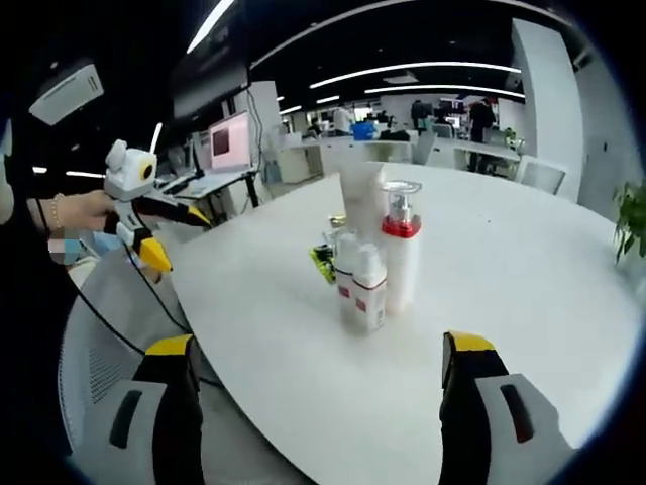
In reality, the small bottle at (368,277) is 34 millimeters wide.
